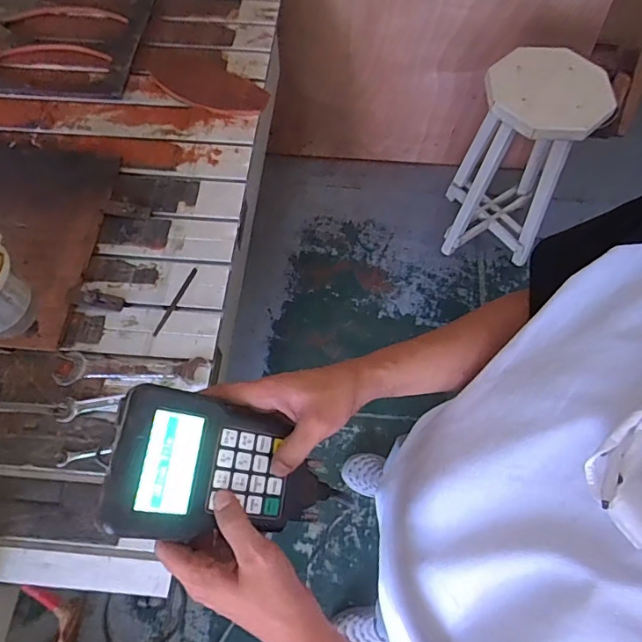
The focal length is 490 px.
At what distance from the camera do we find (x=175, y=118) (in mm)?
1086

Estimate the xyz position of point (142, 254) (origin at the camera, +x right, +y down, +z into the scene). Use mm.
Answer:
(-342, -127, 936)

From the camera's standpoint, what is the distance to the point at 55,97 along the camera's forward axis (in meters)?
1.117

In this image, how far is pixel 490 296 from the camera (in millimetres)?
1752

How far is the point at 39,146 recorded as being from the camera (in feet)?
3.429

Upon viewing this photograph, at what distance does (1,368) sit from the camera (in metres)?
0.839

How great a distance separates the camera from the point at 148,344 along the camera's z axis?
0.859 metres

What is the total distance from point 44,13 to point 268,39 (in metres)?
0.565

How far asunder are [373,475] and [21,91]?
132.3 cm

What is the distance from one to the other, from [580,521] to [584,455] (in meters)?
0.035

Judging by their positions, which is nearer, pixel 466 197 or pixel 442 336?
pixel 442 336

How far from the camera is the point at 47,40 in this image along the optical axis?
1.189 meters

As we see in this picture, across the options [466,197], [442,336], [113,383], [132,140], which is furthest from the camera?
[466,197]

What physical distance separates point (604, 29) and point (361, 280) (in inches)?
48.82

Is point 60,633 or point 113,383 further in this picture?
point 60,633

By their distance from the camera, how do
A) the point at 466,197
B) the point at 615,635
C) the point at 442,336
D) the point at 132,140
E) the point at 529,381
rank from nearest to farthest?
1. the point at 615,635
2. the point at 529,381
3. the point at 442,336
4. the point at 132,140
5. the point at 466,197

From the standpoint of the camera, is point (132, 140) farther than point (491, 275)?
No

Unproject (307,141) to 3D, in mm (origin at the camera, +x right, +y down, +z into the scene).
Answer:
(-54, -713, 1943)

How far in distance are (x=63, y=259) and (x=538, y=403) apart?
2.885ft

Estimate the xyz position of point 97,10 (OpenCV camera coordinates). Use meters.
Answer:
(-0.567, -0.786, 1.242)

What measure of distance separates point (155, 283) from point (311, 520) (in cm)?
86.0

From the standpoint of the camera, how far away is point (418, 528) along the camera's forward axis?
41.8 cm

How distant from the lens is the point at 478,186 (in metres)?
1.735
